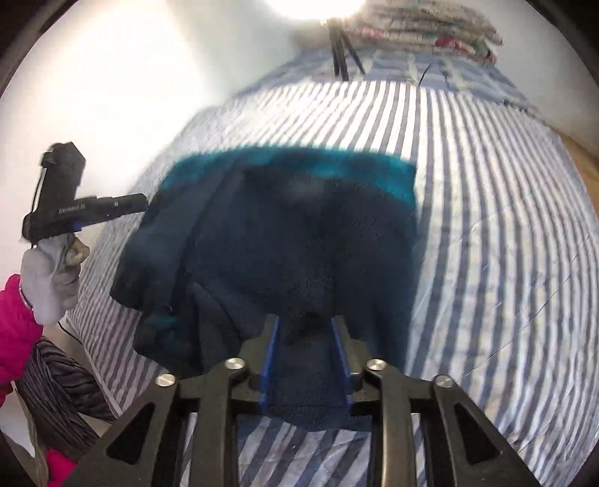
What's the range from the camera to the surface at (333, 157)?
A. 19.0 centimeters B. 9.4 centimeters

A. 19.0 centimeters

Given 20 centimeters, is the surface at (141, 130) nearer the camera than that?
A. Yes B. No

B. No

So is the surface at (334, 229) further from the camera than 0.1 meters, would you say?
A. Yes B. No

A. Yes

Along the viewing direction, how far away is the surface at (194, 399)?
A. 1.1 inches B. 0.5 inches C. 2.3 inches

C. 2.3 inches

